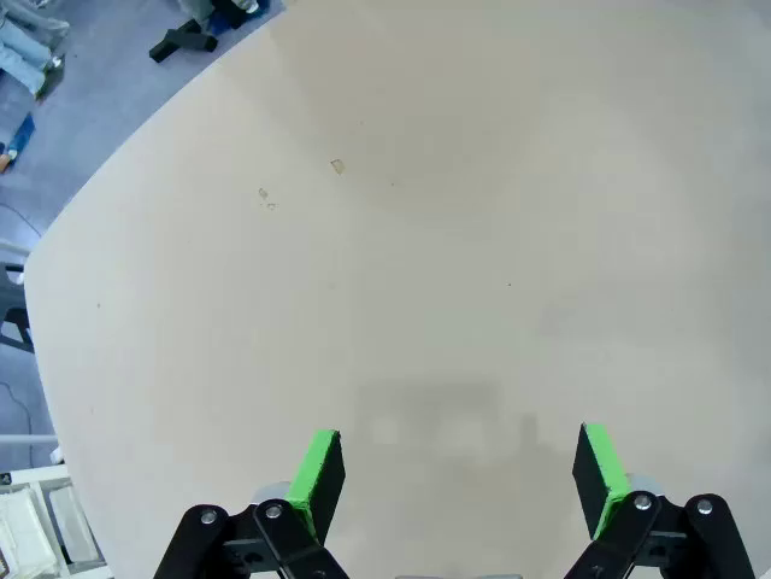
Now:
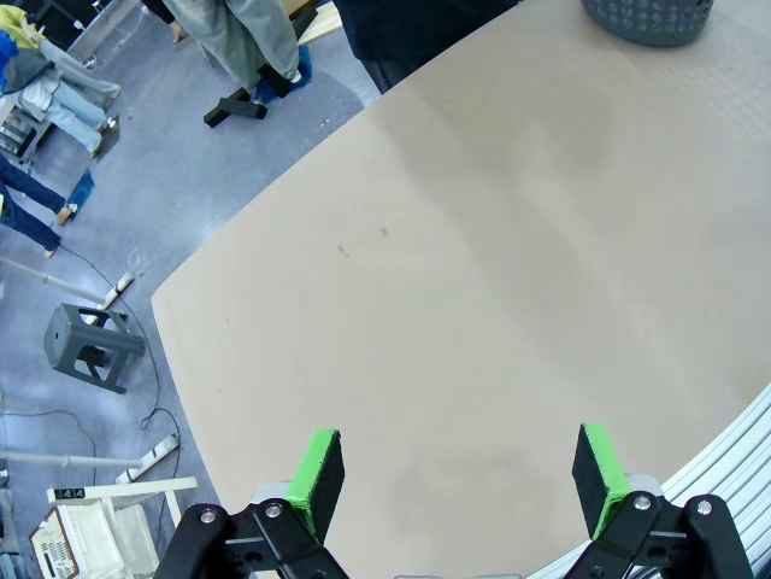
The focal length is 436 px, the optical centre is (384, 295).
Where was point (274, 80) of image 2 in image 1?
[227, 10]
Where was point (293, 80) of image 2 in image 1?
[249, 10]
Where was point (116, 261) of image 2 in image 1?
[50, 211]
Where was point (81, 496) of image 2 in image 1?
[7, 482]
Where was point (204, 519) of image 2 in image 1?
on the gripper
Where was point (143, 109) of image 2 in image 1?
[90, 46]
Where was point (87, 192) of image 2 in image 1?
[27, 137]
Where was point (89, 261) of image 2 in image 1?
[21, 212]
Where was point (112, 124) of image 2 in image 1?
[57, 64]
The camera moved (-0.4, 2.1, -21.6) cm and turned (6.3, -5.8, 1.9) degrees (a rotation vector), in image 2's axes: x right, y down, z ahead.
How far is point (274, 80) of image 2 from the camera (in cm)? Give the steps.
Same point in image 1: (227, 10)
Lens distortion: too large to triangulate
Depth ≈ 197.0 cm
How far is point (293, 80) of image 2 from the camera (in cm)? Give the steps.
Same point in image 1: (249, 10)
Lens distortion: too large to triangulate
Depth ≈ 194.3 cm
